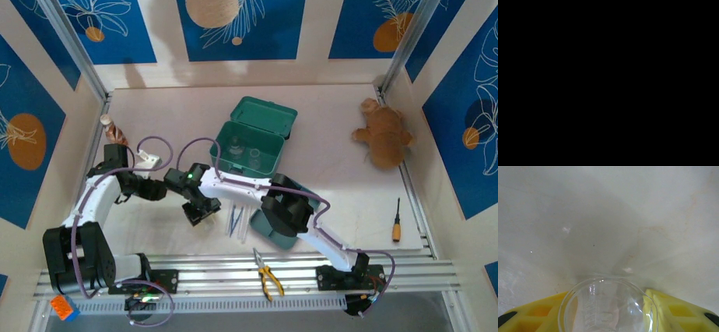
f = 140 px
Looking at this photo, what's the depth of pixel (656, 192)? 6.6 cm
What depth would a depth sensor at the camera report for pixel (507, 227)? 8.1 cm
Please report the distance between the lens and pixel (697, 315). 6.1 cm
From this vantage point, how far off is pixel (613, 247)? 8.1 cm
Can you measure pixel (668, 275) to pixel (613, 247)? 4.0 cm
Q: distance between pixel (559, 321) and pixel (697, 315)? 6.4 cm
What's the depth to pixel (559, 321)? 6.4 cm
